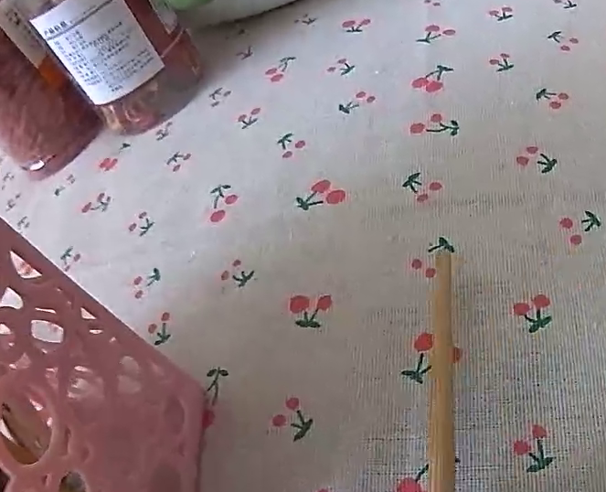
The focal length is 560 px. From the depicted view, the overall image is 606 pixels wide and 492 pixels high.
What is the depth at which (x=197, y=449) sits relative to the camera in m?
0.154

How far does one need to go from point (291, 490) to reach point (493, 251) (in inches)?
3.47

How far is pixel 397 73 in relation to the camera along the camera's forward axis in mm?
222

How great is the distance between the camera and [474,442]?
0.417ft

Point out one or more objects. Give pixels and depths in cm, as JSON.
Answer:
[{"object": "pink basket", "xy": [19, 454], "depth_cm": 9.5}, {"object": "single wooden chopstick", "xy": [441, 401], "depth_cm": 13.2}]

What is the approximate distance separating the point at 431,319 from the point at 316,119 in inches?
4.09

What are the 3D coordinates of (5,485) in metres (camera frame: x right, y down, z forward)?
(-0.060, 0.039, 0.092)

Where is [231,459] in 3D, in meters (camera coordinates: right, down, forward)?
(-0.022, 0.058, 0.151)

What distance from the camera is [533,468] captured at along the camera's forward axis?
0.117m

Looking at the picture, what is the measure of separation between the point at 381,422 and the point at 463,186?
0.266ft

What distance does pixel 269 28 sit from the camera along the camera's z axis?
0.282 m

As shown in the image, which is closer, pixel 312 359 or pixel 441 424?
pixel 441 424

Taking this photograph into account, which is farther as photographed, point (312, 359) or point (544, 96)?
point (544, 96)

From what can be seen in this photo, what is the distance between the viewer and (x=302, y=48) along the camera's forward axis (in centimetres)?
25.8

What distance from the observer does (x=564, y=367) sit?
0.129 meters

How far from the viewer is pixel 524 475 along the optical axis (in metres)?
0.117

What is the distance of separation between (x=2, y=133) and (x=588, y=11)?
10.91 inches

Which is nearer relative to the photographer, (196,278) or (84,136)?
(196,278)
